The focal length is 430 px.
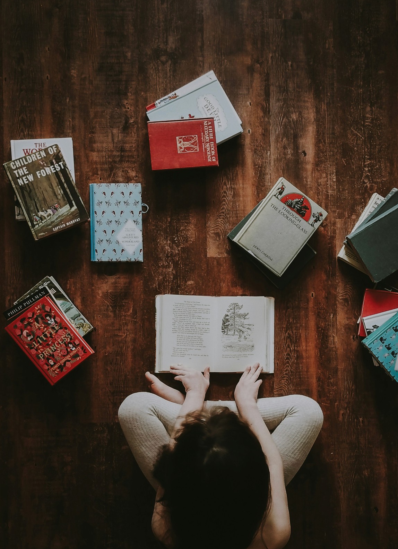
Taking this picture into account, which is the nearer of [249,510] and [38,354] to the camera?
[249,510]

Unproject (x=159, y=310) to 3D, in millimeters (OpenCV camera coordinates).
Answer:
(-141, 130, 1551)

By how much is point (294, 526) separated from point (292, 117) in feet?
4.84

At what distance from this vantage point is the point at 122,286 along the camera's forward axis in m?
1.57

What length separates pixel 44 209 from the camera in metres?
1.51

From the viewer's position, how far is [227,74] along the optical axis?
1.61 m

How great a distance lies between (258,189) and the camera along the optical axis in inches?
62.4

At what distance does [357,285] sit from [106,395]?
39.0 inches

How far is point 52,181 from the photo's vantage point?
4.97 ft

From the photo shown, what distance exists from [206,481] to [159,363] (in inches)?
23.9

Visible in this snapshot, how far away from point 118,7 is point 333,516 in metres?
1.97

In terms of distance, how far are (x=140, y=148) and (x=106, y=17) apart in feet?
1.55

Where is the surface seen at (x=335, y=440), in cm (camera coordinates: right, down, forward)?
(50, 60, 151)

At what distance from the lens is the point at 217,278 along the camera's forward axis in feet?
5.14

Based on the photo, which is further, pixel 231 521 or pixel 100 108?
pixel 100 108

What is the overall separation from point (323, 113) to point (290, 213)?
404 mm

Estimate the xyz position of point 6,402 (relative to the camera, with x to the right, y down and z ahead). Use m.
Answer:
(-0.68, 0.45, 1.53)

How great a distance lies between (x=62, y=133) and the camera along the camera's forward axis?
1.61 m

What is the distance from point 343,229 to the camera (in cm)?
158

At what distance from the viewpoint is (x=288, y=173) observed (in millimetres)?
1592
